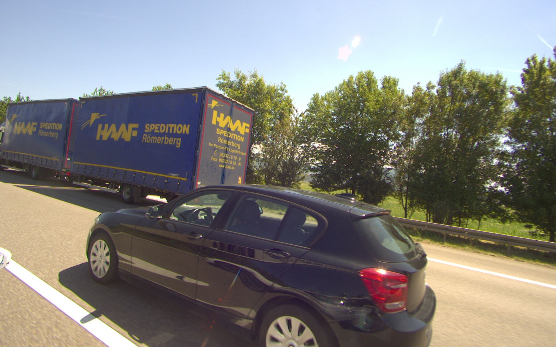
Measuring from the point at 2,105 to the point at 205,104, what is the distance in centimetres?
6365

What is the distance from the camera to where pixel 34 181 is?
46.2ft

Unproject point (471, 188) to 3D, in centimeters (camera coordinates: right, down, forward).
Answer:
(950, 34, 1412)

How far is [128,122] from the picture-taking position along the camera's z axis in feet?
34.8

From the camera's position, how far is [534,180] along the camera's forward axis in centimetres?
1228

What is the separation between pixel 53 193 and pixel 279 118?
632 inches

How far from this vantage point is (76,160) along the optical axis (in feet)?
41.2

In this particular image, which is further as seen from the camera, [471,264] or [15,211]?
[471,264]

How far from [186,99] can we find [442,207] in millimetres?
12674

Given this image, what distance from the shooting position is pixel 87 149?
470 inches

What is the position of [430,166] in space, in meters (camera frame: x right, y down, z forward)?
(7.74, -0.75, 14.66)

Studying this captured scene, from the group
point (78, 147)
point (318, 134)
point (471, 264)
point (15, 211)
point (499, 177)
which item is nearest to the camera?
point (15, 211)

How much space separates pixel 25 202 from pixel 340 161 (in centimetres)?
1482

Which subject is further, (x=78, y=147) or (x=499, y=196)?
(x=499, y=196)

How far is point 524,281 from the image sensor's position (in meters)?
6.54

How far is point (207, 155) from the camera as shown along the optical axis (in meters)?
8.34

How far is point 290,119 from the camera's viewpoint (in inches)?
814

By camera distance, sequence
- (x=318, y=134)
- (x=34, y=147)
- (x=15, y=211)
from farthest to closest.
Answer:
(x=318, y=134) > (x=34, y=147) > (x=15, y=211)

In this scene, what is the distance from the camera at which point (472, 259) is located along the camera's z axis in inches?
337

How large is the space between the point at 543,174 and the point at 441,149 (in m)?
4.05

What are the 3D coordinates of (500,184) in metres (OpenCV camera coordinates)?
(10.50, 0.15, 13.55)

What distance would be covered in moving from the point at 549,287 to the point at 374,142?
12222 millimetres
